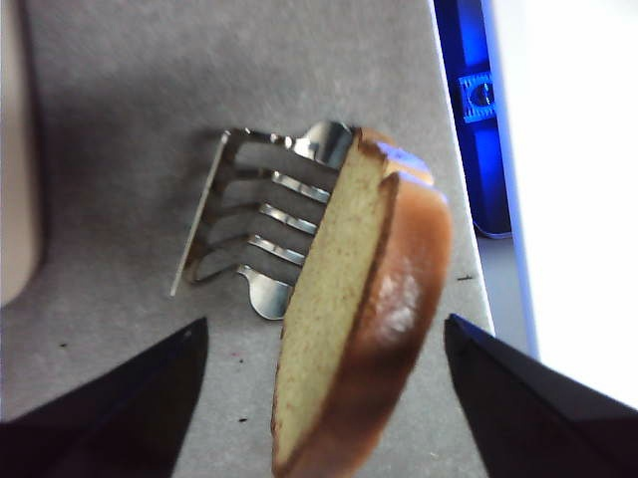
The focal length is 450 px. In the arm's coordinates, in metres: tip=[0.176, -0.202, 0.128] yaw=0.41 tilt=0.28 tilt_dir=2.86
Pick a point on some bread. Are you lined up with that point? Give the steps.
Bread: at (349, 310)
Going straight down, the gripper lands at: (326, 331)
Gap right in the picture ≈ 0.010 m
Gap up in the picture ≈ 0.014 m
Picture right, in the arm's axes = (cos(yaw), sin(yaw)) = (cos(0.41), sin(0.41)) = (0.917, 0.399)
Picture up, in the arm's axes = (-sin(yaw), cos(yaw)) = (-0.399, 0.917)
Move = gap right × picture right + gap up × picture up = 0.010 × (0.917, 0.399) + 0.014 × (-0.399, 0.917) = (0.004, 0.017) m
New position = tip + move = (0.176, -0.202) + (0.004, 0.017) = (0.180, -0.185) m
Length of the move = √(0.004² + 0.017²) = 0.017 m
Lined up (within 0.02 m)? 0.017 < 0.02, so yes
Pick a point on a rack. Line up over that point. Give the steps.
Rack: at (277, 249)
Going straight down, the gripper lands at: (326, 331)
Gap right in the picture ≈ -0.054 m
Gap up in the picture ≈ -0.002 m
Picture right, in the arm's axes = (cos(yaw), sin(yaw)) = (cos(0.41), sin(0.41)) = (0.917, 0.399)
Picture up, in the arm's axes = (-sin(yaw), cos(yaw)) = (-0.399, 0.917)
Move = gap right × picture right + gap up × picture up = -0.054 × (0.917, 0.399) + (-0.002) × (-0.399, 0.917) = (-0.049, -0.023) m
New position = tip + move = (0.176, -0.202) + (-0.049, -0.023) = (0.127, -0.225) m
Length of the move = √((-0.049)² + (-0.023)²) = 0.054 m
Already lined up (within 0.02 m)? 0.054 ≥ 0.02, so no
